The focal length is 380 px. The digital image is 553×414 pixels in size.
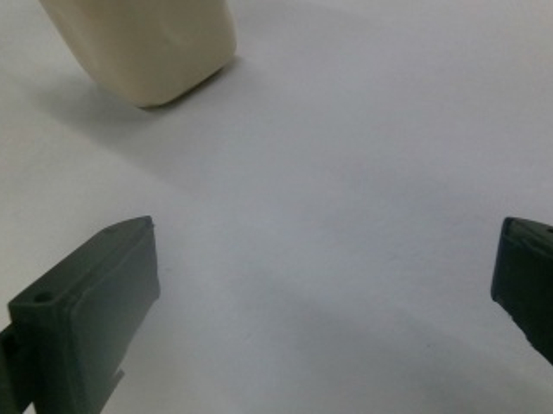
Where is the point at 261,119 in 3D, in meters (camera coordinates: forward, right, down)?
(0.202, -0.008, -0.047)

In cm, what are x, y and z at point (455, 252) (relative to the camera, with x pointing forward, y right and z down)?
(13.8, 6.7, 1.7)

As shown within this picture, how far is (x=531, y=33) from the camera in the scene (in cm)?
21.7

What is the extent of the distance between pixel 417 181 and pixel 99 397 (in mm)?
139

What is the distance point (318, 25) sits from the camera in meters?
0.256

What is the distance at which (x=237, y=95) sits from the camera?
219 mm

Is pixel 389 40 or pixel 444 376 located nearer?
pixel 444 376

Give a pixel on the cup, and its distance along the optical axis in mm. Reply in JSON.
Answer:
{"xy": [149, 45], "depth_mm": 189}

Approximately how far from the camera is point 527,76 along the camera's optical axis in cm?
19.4

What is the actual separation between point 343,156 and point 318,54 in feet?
0.302

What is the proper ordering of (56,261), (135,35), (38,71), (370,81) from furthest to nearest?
(38,71), (370,81), (135,35), (56,261)

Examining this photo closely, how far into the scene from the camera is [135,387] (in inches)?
4.98

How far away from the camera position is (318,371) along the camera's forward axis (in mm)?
120

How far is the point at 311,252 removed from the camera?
0.484 feet

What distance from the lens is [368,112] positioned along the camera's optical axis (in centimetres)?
19.4

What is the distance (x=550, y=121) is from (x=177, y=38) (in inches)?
7.43

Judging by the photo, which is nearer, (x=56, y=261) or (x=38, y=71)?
(x=56, y=261)

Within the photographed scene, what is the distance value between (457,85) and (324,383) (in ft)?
0.547
